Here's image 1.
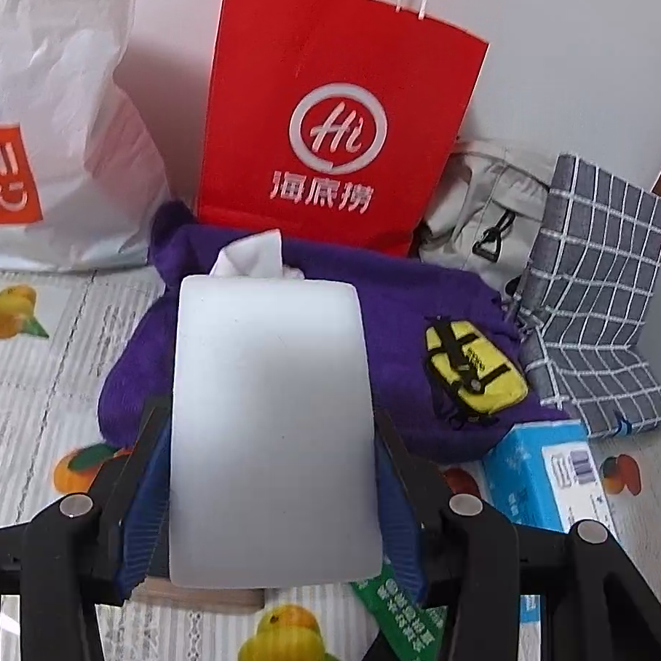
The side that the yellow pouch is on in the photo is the right.
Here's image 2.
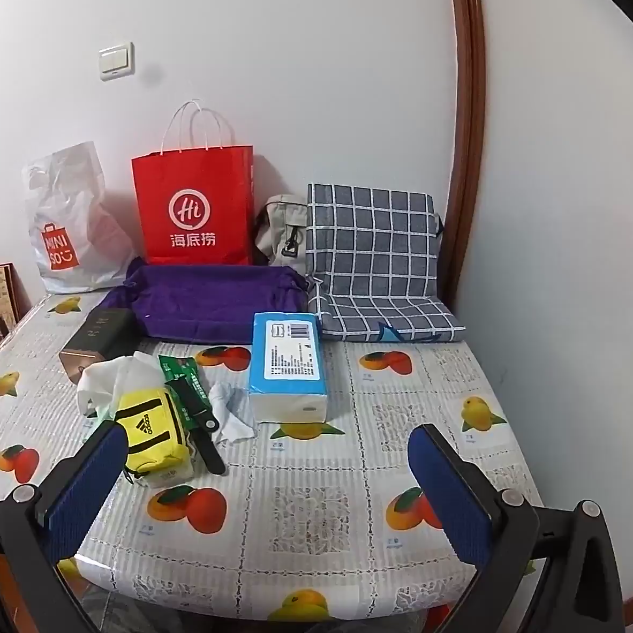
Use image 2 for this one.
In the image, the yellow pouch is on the left.
